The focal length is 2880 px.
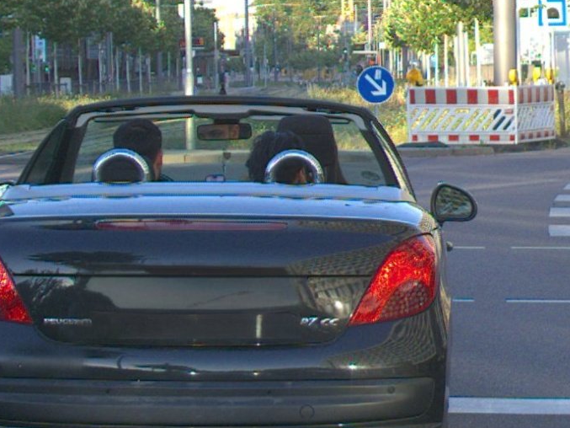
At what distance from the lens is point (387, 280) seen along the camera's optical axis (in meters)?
9.20

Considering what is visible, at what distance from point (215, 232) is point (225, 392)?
19.8 inches

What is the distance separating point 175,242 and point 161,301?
0.19m

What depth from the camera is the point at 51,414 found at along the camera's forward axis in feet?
29.8

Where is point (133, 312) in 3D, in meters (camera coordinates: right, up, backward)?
(-0.48, -0.31, -9.15)

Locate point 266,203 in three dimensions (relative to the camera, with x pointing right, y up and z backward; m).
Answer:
(-0.06, 0.04, -9.62)

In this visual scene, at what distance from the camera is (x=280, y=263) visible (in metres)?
9.19

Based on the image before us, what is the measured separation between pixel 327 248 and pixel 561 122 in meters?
40.2

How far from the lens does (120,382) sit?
356 inches

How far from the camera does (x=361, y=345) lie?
9.14 m

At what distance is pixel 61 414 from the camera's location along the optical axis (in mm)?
9025

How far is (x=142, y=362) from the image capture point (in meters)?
9.06

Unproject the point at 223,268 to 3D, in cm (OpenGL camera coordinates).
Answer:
(-19, -17, -915)

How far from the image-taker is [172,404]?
9.04 metres

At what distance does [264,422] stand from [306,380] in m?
0.18

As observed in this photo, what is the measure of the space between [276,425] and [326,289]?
0.46 meters

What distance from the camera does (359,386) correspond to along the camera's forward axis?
357 inches

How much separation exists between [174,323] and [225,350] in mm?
190
